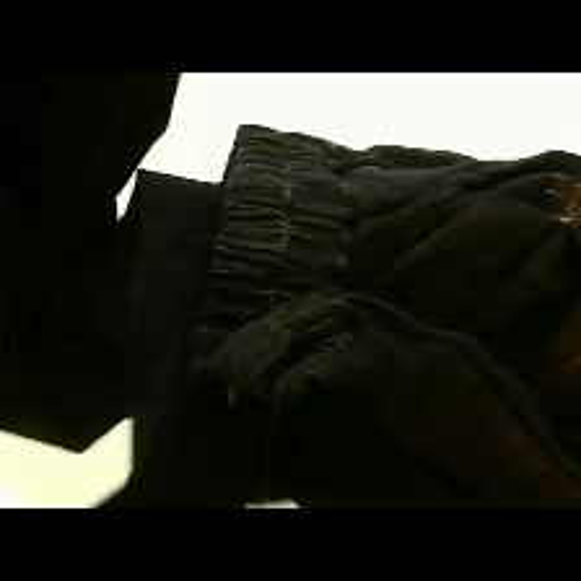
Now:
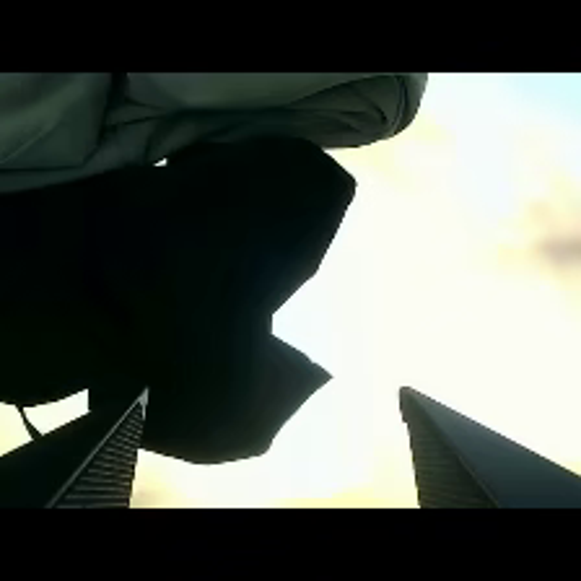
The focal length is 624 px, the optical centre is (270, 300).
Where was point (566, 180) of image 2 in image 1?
out of view
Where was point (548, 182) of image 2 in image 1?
out of view
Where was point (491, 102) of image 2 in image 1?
out of view
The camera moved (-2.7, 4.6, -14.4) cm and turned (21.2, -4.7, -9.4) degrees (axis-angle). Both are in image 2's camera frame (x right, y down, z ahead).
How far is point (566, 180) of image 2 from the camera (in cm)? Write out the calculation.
In image 1: out of view, so can't triangulate
Estimated depth ~ 41.2 cm
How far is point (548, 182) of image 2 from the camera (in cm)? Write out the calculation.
In image 1: out of view, so can't triangulate
Estimated depth ~ 41.4 cm
